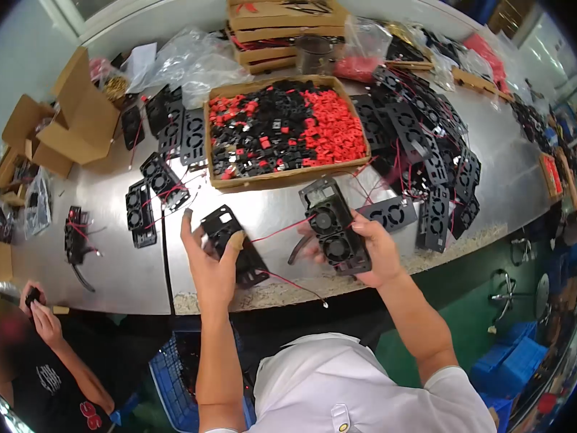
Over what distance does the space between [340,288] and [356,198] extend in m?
0.167

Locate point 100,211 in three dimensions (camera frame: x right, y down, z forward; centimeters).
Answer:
(-44.0, -1.4, 37.9)

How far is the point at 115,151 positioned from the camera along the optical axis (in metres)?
0.413

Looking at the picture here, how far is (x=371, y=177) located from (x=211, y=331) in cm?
39.8

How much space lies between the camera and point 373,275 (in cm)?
29.3

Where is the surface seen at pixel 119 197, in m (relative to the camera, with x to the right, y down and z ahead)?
(-0.378, -0.046, 0.389)

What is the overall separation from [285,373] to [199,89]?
609 mm

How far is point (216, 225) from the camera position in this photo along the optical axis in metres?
0.342

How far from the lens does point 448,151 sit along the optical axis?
0.382 meters

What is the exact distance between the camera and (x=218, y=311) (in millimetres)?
281

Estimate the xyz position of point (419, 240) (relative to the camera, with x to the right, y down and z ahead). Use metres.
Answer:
(0.276, 0.049, 0.403)

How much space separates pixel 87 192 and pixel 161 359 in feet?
2.626

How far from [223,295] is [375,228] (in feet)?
0.737

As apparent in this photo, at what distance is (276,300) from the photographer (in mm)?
363

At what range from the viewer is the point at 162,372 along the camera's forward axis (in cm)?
69.9

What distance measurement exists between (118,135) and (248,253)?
0.469 meters

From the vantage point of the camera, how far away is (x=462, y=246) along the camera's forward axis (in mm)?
395

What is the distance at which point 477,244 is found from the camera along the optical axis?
0.397 meters
